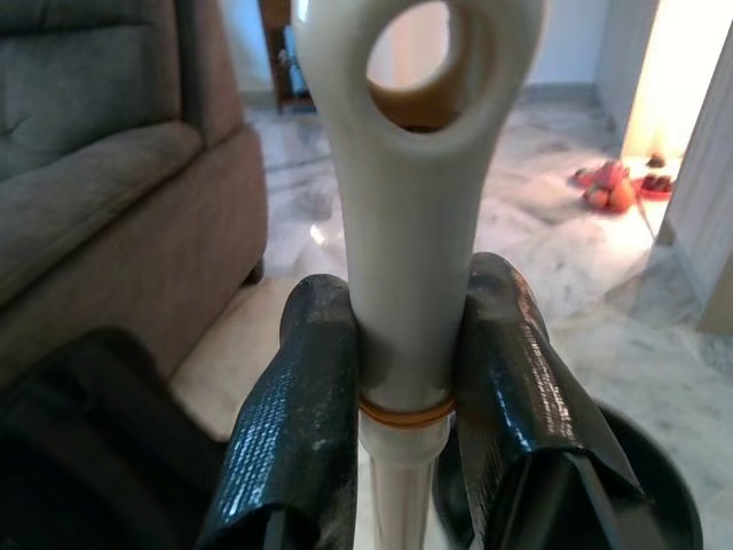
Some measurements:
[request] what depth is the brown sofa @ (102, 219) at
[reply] 32.3 inches
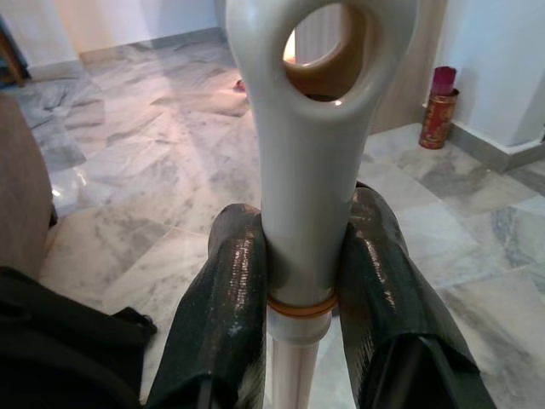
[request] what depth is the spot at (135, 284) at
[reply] 40.5 inches
